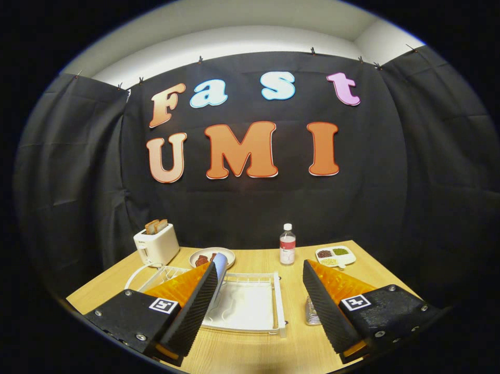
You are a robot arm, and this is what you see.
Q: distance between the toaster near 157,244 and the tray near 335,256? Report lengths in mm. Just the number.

704

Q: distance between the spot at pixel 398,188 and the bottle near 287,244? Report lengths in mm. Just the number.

746

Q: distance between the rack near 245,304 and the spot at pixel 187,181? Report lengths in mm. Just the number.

703

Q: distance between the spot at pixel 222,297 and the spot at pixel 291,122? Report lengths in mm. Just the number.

863

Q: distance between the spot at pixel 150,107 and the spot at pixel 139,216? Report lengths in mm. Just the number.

800

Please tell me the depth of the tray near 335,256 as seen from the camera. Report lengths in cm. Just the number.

57

